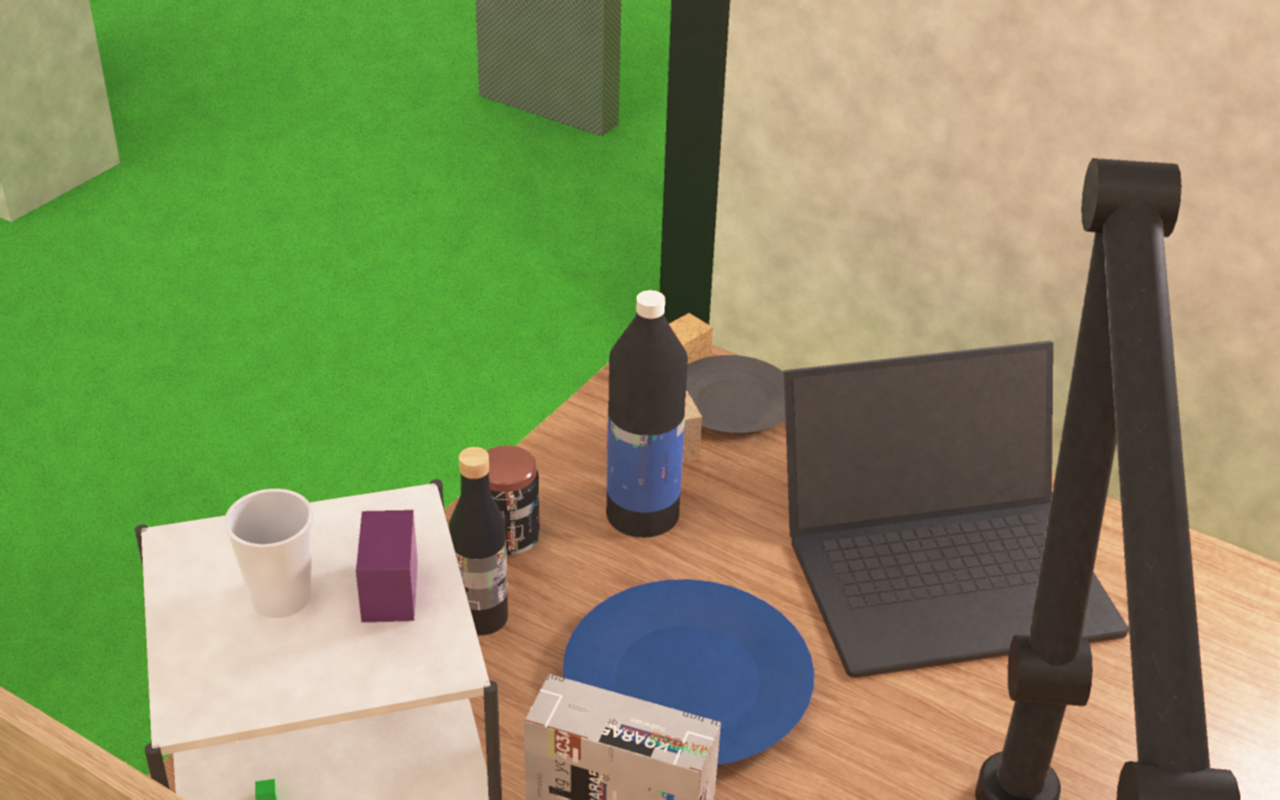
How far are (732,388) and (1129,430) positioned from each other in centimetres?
97.0

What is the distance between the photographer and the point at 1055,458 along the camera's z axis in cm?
224.8

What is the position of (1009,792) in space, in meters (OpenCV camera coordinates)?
(0.361, 0.384, 1.591)

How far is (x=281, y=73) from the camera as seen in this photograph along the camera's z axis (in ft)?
15.380

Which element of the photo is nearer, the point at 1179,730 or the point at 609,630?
the point at 1179,730

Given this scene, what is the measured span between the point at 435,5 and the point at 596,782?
402.5 centimetres

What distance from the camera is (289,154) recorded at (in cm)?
431.9

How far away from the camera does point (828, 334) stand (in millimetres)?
2354

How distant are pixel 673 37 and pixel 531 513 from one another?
155.8 cm

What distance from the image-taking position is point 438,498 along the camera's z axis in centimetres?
149.8

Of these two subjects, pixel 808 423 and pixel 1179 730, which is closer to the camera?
pixel 1179 730

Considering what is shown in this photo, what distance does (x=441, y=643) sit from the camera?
135.5cm

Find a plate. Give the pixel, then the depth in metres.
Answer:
[736,393], 2.140 metres

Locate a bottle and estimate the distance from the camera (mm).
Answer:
(646,423), 1814 mm

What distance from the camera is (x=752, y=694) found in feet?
5.660

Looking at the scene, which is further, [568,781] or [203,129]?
[203,129]

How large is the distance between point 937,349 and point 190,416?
1.798m

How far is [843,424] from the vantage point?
1.887m

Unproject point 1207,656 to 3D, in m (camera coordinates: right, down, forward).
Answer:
(0.625, 0.283, 1.792)
